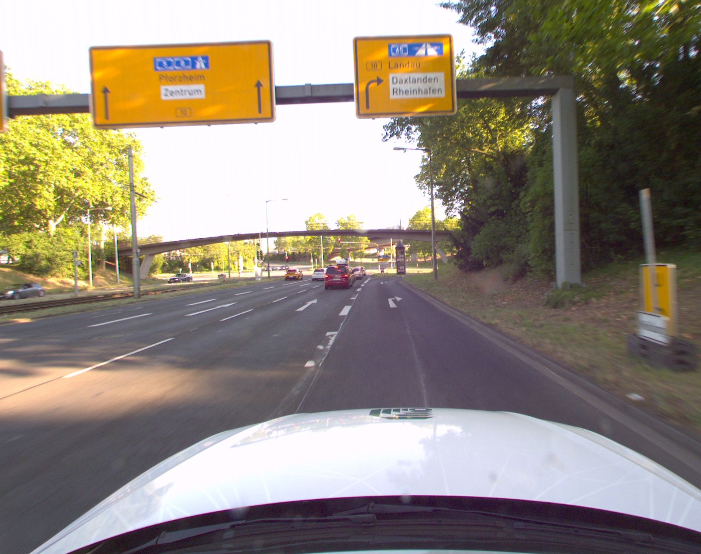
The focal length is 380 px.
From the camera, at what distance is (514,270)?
14998mm

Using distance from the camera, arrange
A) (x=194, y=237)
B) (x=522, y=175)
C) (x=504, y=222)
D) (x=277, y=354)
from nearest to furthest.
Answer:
(x=277, y=354), (x=504, y=222), (x=522, y=175), (x=194, y=237)

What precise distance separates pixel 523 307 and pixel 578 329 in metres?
3.81

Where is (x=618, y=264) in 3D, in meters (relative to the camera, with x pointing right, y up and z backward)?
(7.68, 0.34, -10.07)

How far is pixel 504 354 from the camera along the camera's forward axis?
623 cm

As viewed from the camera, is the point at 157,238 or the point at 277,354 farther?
the point at 157,238

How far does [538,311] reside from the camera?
9.00m

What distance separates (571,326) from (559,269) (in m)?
3.02

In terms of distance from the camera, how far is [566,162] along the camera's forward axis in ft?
29.8

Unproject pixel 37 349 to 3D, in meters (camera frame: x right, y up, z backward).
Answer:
(-6.58, -1.52, -9.11)

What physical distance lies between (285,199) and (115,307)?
32447 millimetres

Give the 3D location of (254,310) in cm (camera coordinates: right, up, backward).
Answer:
(-351, -124, -1510)

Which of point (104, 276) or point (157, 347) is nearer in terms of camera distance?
point (157, 347)

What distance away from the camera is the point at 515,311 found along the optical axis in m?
9.26

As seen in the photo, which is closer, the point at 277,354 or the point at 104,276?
the point at 277,354

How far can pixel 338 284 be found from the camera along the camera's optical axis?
1034 inches

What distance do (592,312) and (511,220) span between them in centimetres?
1299

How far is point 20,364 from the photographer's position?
7853 millimetres

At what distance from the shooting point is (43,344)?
9.93 m

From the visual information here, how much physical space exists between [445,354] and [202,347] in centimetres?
492

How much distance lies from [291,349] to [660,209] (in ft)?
33.1

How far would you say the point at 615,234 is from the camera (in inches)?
387

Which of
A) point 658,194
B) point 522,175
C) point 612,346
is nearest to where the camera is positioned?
point 612,346
